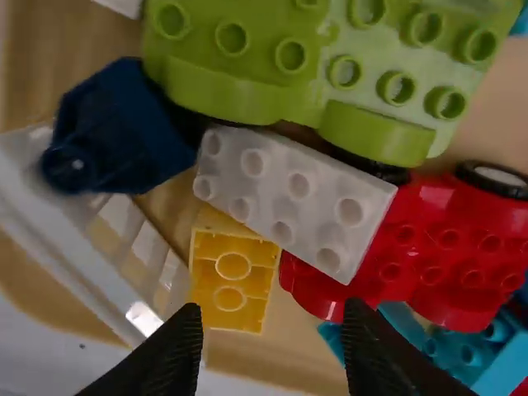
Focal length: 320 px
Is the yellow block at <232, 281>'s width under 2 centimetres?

No

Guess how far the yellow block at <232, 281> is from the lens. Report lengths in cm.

12.5

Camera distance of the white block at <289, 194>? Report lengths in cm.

10.0

